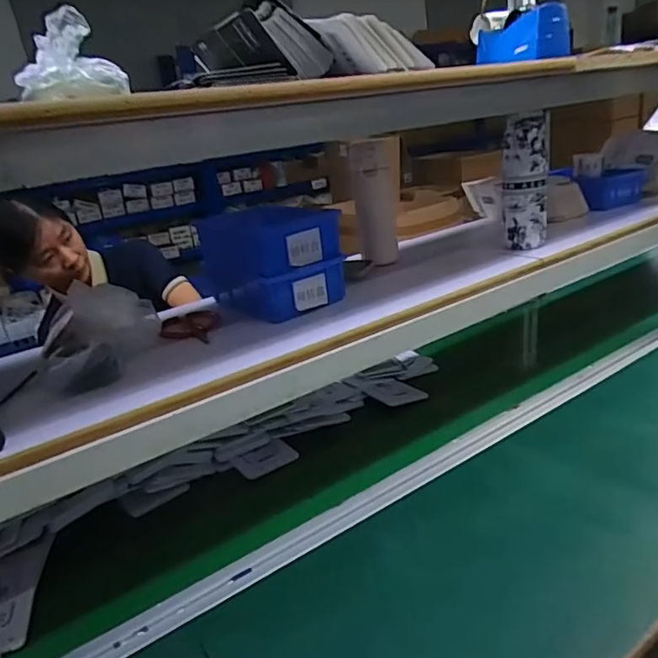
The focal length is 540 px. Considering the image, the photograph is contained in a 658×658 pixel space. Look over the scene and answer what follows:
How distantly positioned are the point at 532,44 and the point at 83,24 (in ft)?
2.671

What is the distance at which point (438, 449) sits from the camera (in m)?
0.772

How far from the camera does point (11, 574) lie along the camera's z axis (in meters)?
0.604

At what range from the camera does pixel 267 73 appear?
53.8 centimetres

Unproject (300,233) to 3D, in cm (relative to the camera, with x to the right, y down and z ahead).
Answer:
(-3.5, -11.8, 67.0)

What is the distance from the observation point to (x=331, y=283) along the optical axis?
0.721 metres

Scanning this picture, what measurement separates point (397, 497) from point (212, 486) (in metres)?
0.266

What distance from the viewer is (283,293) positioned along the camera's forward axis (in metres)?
0.678

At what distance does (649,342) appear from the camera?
3.319ft

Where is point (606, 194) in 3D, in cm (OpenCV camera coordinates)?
(53.2, -25.7, 104.2)

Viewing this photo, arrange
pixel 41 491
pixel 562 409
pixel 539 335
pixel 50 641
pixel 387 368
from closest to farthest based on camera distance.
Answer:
pixel 41 491 < pixel 50 641 < pixel 562 409 < pixel 387 368 < pixel 539 335

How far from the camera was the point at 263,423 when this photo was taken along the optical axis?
0.856 m

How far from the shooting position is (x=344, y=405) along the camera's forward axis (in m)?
0.895

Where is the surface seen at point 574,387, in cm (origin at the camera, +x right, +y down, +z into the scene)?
(39.5, 9.5, 86.3)

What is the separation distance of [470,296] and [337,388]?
29.6 cm

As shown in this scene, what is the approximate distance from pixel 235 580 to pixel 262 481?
0.609ft

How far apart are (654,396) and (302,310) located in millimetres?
569

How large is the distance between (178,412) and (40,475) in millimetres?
136

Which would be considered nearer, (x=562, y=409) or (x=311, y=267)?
(x=311, y=267)

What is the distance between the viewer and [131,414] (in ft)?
1.693

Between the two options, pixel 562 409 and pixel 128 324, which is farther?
pixel 562 409

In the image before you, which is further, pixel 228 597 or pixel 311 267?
pixel 311 267

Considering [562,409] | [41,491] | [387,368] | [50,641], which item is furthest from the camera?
[387,368]
